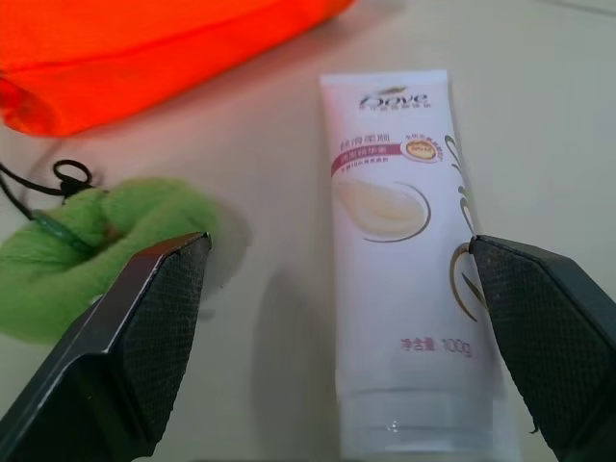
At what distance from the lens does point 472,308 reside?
0.10m

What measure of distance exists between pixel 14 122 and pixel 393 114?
0.16m

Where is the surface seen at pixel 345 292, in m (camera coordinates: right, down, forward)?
(0.013, 0.018, 0.113)

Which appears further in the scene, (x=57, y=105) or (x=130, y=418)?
(x=57, y=105)

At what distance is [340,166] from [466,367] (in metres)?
0.08

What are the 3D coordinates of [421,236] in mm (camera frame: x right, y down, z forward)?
(36, 2, 114)

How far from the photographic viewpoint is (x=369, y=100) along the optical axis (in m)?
0.16

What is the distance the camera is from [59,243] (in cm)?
13.0

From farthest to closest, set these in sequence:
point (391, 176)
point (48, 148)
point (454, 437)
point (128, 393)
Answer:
point (48, 148)
point (391, 176)
point (454, 437)
point (128, 393)

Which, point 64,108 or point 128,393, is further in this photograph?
point 64,108

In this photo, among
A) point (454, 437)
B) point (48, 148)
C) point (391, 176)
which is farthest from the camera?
point (48, 148)

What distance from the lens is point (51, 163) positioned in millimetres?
178

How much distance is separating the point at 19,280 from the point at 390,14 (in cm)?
23.7

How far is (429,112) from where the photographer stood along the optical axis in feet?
0.52

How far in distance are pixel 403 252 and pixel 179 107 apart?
14.1 centimetres

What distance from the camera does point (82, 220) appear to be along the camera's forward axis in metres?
0.14

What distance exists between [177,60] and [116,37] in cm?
2.5

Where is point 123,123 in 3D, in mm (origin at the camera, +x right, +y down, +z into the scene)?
(-90, -54, 189)

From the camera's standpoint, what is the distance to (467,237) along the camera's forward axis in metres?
0.12

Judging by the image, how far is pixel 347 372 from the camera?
98mm

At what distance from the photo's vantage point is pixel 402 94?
164 mm

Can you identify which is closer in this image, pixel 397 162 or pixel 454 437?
pixel 454 437

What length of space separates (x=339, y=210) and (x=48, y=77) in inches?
5.11
